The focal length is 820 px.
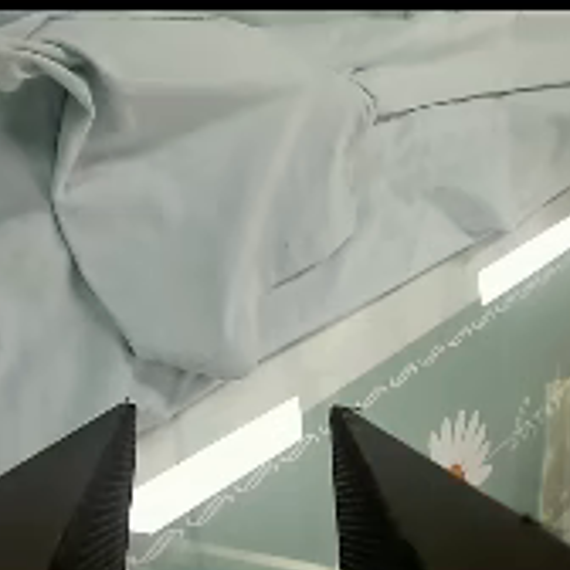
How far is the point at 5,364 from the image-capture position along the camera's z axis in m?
0.29

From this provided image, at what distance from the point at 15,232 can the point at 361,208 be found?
0.22 metres

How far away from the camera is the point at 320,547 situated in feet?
1.57

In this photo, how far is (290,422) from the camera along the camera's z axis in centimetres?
44.0

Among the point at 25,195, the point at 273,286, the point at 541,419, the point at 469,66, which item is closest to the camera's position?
the point at 25,195

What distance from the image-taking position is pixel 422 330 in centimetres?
52.8

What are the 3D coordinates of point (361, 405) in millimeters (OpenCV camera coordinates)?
(46, 72, 489)

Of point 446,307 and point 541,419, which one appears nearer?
point 446,307

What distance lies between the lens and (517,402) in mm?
653

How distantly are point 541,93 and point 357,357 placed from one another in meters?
0.26

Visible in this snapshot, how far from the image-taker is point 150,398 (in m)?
0.35

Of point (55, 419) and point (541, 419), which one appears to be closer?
point (55, 419)

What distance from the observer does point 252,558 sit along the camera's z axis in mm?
432

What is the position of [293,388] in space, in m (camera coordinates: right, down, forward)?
(0.005, 0.056, 0.438)

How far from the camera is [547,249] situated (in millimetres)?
653

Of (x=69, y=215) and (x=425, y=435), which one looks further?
(x=425, y=435)

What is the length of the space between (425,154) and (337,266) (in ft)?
0.33

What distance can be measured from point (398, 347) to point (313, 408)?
0.08 meters

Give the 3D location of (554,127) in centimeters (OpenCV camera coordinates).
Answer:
(20.2, -11.8, 62.6)

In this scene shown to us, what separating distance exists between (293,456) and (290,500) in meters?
0.03

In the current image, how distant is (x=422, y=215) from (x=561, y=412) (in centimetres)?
31.2

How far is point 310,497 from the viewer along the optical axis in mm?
463

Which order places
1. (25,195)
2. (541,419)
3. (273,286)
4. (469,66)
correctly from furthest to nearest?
(541,419)
(469,66)
(273,286)
(25,195)
